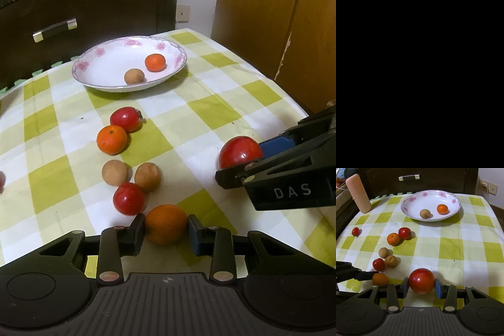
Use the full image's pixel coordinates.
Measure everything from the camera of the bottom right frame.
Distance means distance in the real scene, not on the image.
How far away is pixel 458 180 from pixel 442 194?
10.4 centimetres

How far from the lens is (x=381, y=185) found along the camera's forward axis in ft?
1.203

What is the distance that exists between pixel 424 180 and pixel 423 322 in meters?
0.439

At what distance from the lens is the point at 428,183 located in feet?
1.083

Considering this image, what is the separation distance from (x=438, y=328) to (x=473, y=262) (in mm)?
182

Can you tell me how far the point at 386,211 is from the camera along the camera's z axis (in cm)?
32.9

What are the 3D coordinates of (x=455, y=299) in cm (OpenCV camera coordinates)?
(2.8, 3.7, 6.6)

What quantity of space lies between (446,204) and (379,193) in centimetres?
36.0

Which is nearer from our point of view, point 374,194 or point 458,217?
point 458,217

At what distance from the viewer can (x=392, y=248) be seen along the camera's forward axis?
0.234 m

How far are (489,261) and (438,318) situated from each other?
197mm

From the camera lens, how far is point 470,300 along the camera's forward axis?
0.060m

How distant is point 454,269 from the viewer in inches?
7.27

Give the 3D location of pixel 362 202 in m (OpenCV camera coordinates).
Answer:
(-0.232, -0.205, 0.302)

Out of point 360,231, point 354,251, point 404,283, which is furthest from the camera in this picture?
point 360,231

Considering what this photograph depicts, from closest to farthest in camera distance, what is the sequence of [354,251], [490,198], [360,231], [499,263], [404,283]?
1. [404,283]
2. [499,263]
3. [354,251]
4. [360,231]
5. [490,198]

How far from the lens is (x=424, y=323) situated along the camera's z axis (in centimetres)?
4.2

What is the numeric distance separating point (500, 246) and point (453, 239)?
136 millimetres

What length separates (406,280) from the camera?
4.80 inches

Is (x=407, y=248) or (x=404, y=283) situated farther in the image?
(x=407, y=248)

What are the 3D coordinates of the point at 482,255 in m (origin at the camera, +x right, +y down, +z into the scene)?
(0.143, 0.005, 0.188)

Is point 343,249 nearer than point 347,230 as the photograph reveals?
Yes

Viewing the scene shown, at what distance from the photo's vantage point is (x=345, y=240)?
28.1 centimetres
